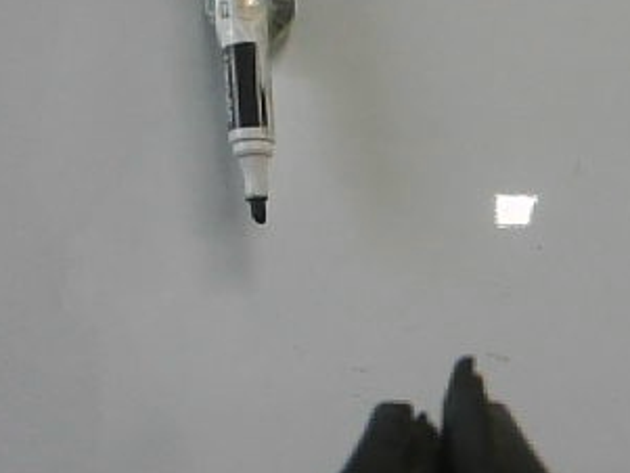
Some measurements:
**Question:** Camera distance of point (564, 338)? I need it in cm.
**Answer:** Approximately 34.7 cm.

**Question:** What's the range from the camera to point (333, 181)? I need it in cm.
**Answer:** Approximately 36.1 cm.

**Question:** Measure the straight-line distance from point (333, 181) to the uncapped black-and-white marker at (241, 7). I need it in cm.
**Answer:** Approximately 6.6 cm.

